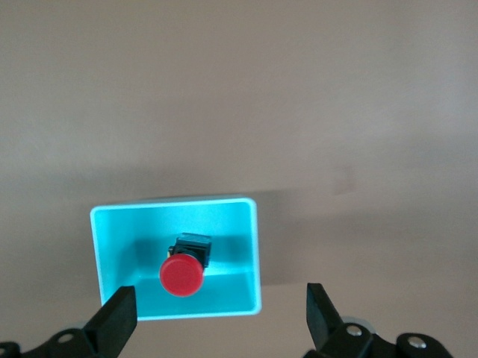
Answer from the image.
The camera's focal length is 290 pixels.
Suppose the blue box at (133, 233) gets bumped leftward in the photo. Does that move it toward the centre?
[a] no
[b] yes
a
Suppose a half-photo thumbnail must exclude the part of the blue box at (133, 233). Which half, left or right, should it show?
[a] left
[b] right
b
